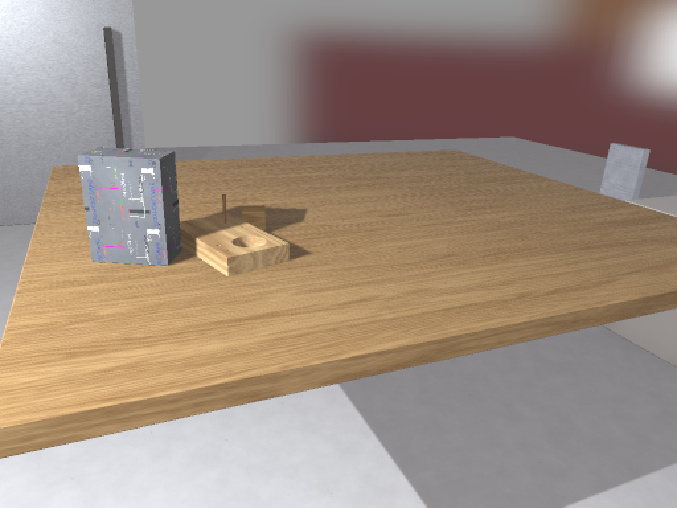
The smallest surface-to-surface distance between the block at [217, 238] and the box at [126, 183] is 0.8 cm.
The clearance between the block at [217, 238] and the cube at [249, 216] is 0.7 cm.
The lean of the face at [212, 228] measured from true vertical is 90 deg.
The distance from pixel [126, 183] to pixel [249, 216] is 19.9 cm.
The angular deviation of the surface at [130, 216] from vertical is 0 deg.
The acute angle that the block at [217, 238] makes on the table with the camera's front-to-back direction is 41 deg.
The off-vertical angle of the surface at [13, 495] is 90 deg.
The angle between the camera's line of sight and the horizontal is 21 deg.
